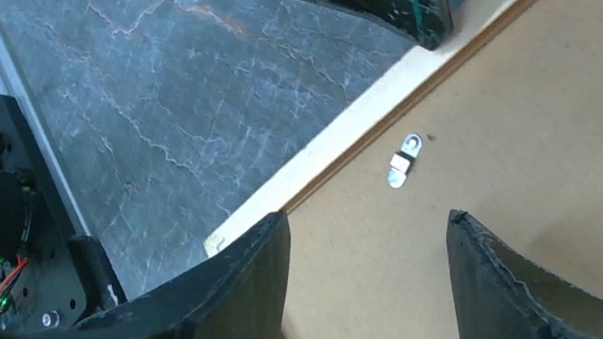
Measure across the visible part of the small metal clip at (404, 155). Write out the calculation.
True span: about 2.3 cm
Endpoints: (390, 185), (416, 133)
Span in pixels = sqrt((416 - 390)^2 + (185 - 133)^2) = 58 px
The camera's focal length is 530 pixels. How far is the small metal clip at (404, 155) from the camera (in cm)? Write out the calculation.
Distance = focal length * true span / span in pixels = 530 * 2.3 / 58 = 21.0 cm
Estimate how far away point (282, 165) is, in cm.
26.1
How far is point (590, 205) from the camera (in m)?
0.18
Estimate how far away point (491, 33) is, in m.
0.20
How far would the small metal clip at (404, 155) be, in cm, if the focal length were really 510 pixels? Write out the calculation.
Distance = focal length * true span / span in pixels = 510 * 2.3 / 58 = 20.2 cm
